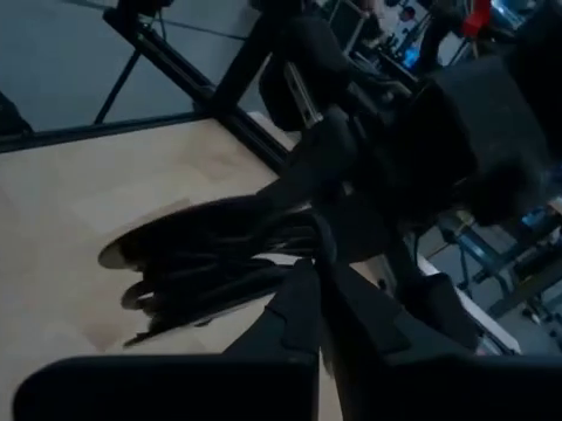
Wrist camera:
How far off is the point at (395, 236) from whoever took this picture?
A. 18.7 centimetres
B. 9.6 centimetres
A
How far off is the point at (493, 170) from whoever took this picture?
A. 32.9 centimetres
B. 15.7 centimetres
B
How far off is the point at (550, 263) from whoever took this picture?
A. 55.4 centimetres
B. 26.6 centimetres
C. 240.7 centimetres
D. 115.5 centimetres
C
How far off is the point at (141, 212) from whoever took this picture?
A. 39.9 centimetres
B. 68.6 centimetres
A
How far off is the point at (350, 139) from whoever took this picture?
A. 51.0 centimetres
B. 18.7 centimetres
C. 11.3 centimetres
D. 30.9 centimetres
B
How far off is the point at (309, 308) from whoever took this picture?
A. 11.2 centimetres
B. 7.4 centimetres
B
